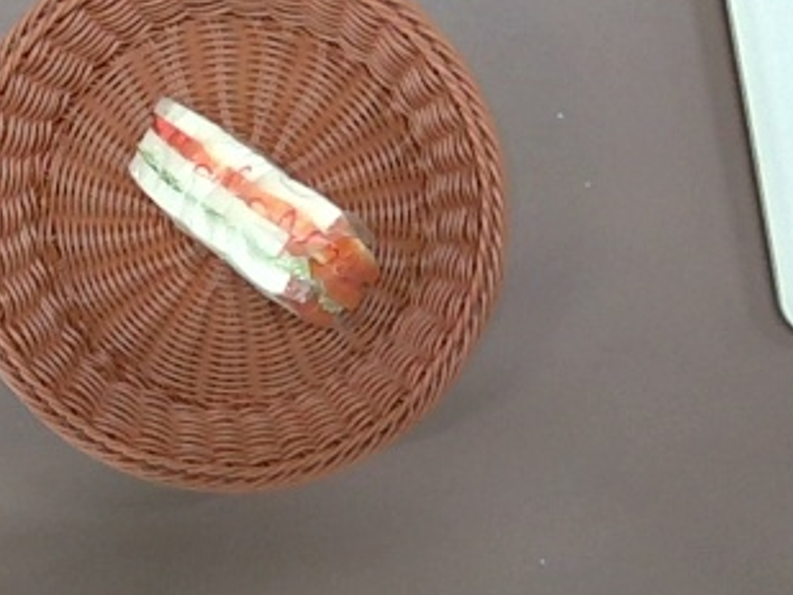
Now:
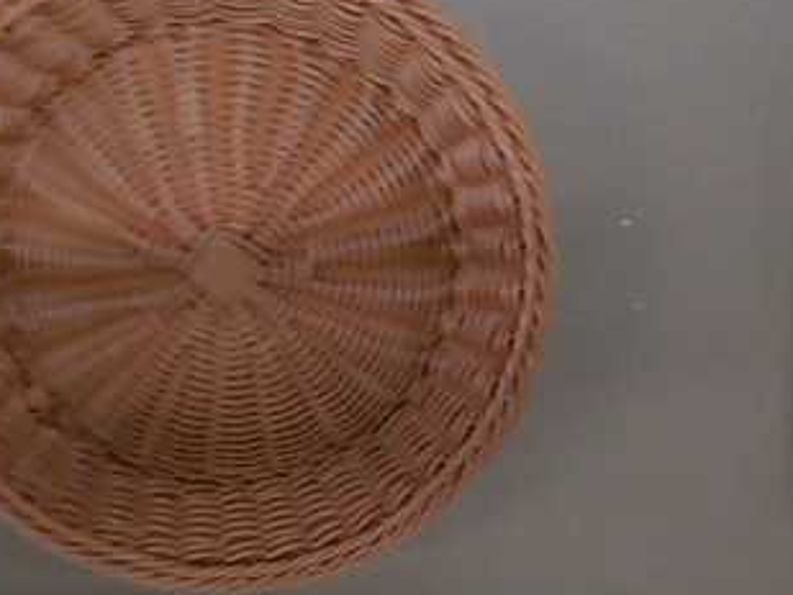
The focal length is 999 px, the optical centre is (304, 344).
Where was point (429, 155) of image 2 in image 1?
[382, 90]
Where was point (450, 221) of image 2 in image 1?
[411, 142]
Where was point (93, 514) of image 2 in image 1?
[167, 442]
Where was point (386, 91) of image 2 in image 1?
[336, 46]
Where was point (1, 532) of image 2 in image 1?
[94, 485]
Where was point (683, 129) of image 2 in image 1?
[590, 27]
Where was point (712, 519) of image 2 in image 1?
[695, 356]
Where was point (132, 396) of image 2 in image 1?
[180, 342]
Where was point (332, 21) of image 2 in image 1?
out of view
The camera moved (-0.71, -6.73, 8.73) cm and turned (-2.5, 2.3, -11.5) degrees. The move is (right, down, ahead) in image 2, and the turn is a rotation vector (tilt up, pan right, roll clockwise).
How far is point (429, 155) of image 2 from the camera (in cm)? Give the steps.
In image 1: (382, 90)
Lens distortion: small
Corrected for the turn = (382, 90) rotated by (2.5, -2.3, 11.5) degrees = (397, 61)
Parallax in y = 61 - 155 = -94 px
Pixels from centre = 61 - 344 = -283 px
Depth = (focal length × move down - pixels from centre × move ahead) / parallax = (999 × (-6.73) - (-283) × 8.73) / (-94) = (-6723.27 - (-2470.59)) / (-94) = -4252.68 / (-94) = 45.2 cm
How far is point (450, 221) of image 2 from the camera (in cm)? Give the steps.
In image 1: (411, 142)
Lens distortion: small
Corrected for the turn = (411, 142) rotated by (2.5, -2.3, 11.5) degrees = (414, 119)
Parallax in y = 119 - 221 = -102 px
Pixels from centre = 119 - 344 = -225 px
Depth = (focal length × move down - pixels from centre × move ahead) / parallax = (999 × (-6.73) - (-225) × 8.73) / (-102) = (-6723.27 - (-1964.25)) / (-102) = -4759.02 / (-102) = 46.7 cm
